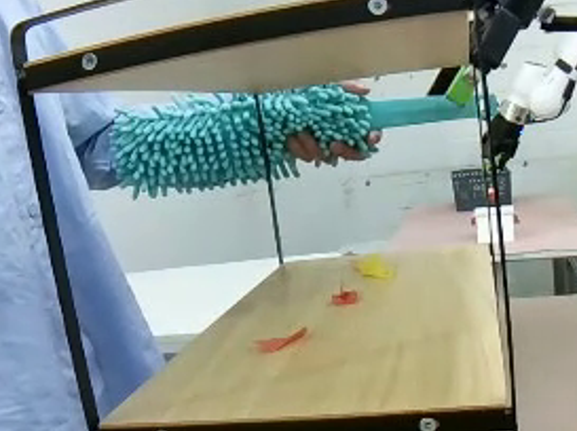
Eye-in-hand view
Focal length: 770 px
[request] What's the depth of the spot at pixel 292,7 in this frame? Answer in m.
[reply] 0.31 m
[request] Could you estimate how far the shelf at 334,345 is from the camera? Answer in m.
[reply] 0.44 m
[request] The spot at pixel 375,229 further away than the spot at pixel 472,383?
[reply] yes
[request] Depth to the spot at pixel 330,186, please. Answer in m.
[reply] 3.61 m
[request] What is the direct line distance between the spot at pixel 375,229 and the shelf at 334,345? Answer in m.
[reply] 3.18 m
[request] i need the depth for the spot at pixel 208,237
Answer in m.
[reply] 3.07 m
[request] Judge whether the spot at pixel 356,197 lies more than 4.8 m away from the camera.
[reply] no
